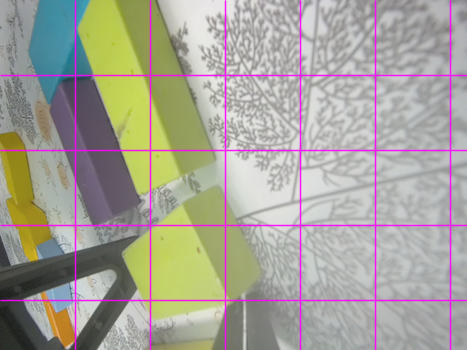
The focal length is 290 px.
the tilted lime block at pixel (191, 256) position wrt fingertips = left: 1.5 centimeters; up: 2.2 centimeters; forward: 0.0 centimeters
